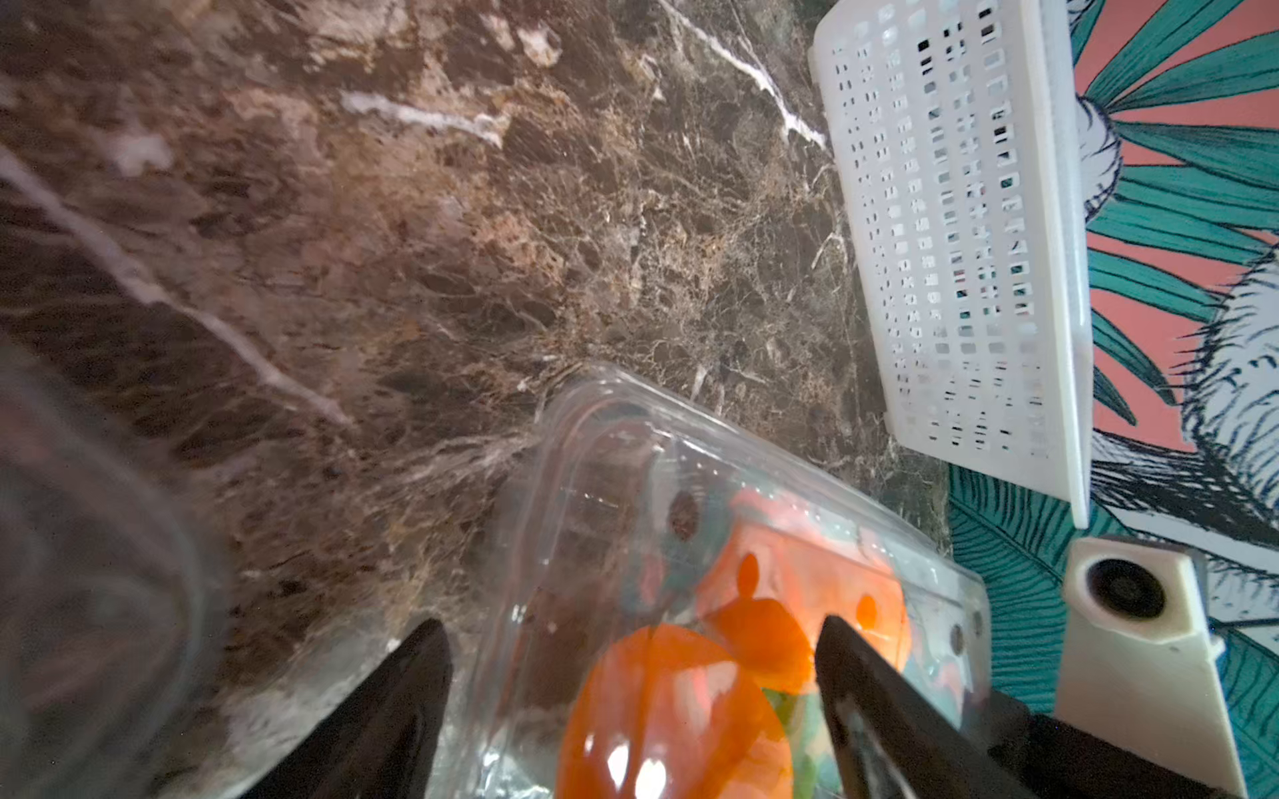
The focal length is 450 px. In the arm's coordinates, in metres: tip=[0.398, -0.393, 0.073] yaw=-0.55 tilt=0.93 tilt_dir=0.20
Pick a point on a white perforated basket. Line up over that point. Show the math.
White perforated basket: pixel (943, 78)
Going straight down, the gripper lands at: (509, 586)
Gap right in the picture ≈ 0.187 m
Gap up in the picture ≈ 0.205 m
Picture right, in the arm's axes = (cos(yaw), sin(yaw)) = (cos(-0.55), sin(-0.55)) = (0.853, -0.523)
Picture up, in the arm's axes = (-sin(yaw), cos(yaw)) = (0.523, 0.853)
Move = gap right · picture right + gap up · picture up = 0.187 · (0.853, -0.523) + 0.205 · (0.523, 0.853) = (0.267, 0.077) m
Target = tip + move = (0.398, -0.393) + (0.267, 0.077) = (0.665, -0.316) m
Distance to move = √(0.267² + 0.077²) = 0.278 m
Lined up to begin with (within 0.02 m)? 0.278 ≥ 0.02, so no
